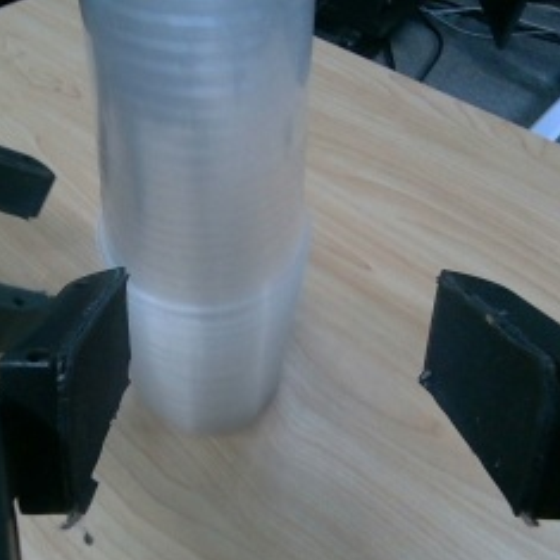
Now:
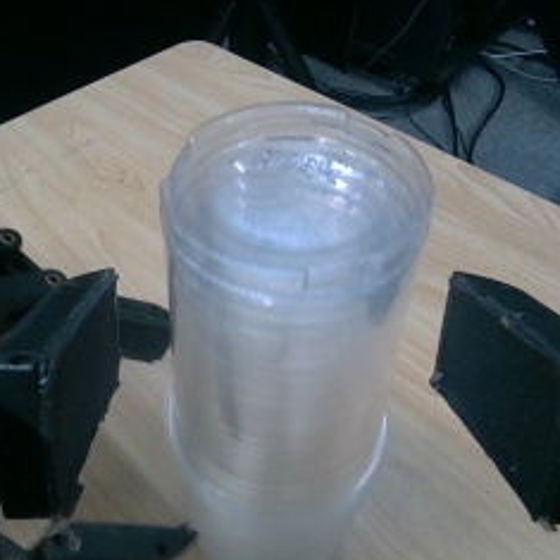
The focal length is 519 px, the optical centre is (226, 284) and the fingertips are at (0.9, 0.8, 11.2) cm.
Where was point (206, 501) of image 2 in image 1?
[137, 312]
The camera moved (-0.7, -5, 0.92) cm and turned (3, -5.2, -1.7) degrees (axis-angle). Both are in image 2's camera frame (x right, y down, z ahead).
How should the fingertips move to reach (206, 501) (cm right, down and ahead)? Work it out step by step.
Match in image 1: (137, 312)
Lens distortion: small
Corrected for the turn = (137, 312) rotated by (-3, 5.2, 1.7) degrees = (183, 337)
Disparity in y = 337 − 501 = -164 px
Pixels from centre = 337 − 284 = 53 px
Depth = (focal length × move down − pixels from centre × move ahead) / disparity = (519 × (-5) − 53 × 0.92) / (-164) = (-2595 − 48.76) / (-164) = -2643.76 / (-164) = 16.1 cm
Right of the camera = (x − centre x) × depth / focal length = (206 − 226) × 16.1 / 519 = -0.6 cm
Down from the camera = (y − centre y) × depth / focal length = (501 − 284) × 16.1 / 519 = 6.7 cm
Offset = (right, down, depth) − fingertips = (-0.6, 6.7, 16.1) − (0.9, 0.8, 11.2) = (-1.5, 5.9, 4.9) cm
Between the fingers? no
